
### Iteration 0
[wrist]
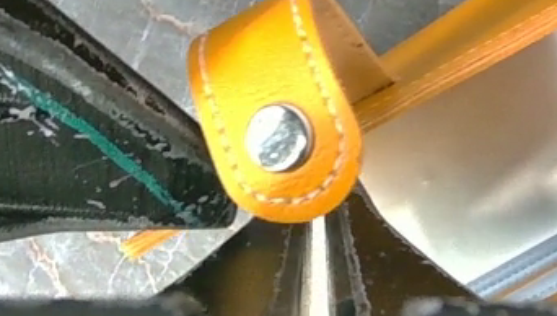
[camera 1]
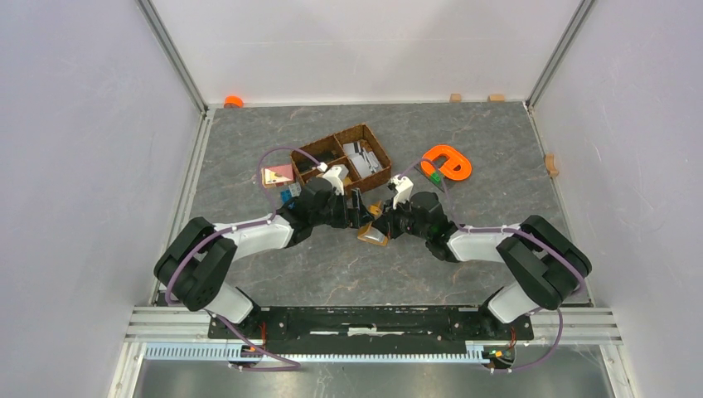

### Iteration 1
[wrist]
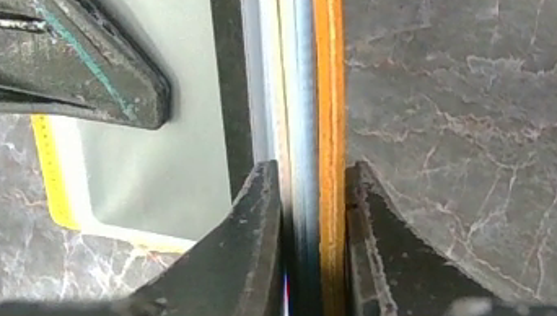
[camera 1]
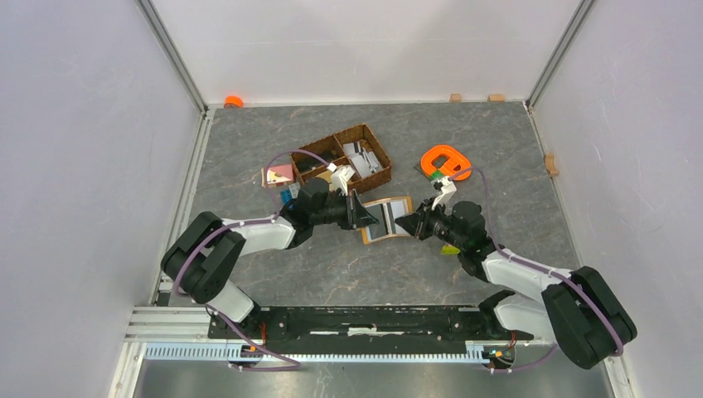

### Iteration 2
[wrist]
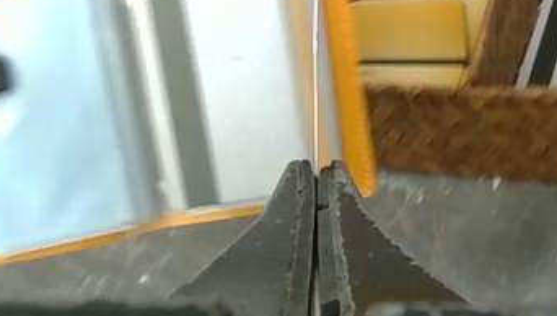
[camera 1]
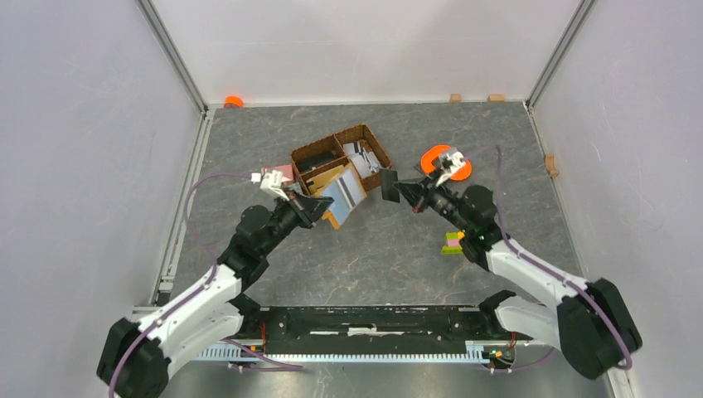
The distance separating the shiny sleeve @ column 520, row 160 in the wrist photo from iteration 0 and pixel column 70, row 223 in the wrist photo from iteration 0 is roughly 3.4in.
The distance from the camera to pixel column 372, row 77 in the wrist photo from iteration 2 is 17.0in.
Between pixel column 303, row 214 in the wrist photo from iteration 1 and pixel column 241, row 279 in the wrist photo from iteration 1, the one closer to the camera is pixel column 241, row 279 in the wrist photo from iteration 1.
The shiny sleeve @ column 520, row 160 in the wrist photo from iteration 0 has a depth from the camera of 5.6in.
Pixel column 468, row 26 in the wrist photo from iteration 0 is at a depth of 5.3in.
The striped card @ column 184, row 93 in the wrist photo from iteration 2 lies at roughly 10.3in from the camera.
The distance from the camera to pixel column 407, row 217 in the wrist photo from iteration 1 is 9.4in.
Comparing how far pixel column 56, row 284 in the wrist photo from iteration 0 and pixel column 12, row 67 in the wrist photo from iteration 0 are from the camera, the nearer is pixel column 12, row 67 in the wrist photo from iteration 0.
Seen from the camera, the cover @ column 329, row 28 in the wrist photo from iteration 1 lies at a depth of 4.6in.
